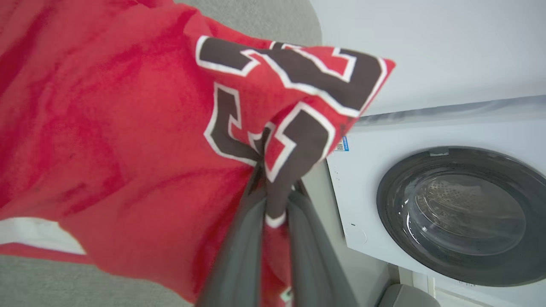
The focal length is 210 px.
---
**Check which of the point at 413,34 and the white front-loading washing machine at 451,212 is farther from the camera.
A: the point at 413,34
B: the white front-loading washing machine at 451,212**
B: the white front-loading washing machine at 451,212

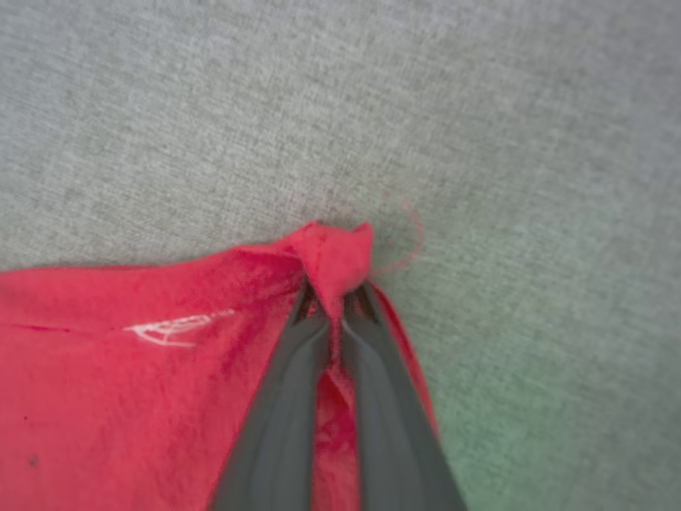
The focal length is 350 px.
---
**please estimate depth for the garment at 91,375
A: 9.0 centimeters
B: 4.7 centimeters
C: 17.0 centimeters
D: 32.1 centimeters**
A: 9.0 centimeters

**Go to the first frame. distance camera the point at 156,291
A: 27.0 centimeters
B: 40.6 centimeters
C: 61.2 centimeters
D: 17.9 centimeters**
D: 17.9 centimeters

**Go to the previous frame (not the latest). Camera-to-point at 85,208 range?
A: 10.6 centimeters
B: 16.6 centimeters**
A: 10.6 centimeters

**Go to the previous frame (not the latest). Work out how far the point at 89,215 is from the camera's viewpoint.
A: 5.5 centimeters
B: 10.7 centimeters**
B: 10.7 centimeters

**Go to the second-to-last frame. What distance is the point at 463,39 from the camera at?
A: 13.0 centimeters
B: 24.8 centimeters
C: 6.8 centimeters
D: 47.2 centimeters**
D: 47.2 centimeters

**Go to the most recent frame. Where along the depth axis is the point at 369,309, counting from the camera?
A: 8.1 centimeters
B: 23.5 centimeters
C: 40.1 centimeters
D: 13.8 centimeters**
A: 8.1 centimeters

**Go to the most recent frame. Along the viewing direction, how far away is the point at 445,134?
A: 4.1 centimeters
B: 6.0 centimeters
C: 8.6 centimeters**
C: 8.6 centimeters

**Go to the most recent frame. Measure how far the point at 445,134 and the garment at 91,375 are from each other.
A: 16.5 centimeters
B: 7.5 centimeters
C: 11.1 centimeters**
C: 11.1 centimeters

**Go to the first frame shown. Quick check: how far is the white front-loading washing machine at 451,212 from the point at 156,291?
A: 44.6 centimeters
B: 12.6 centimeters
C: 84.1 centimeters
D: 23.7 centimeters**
C: 84.1 centimeters

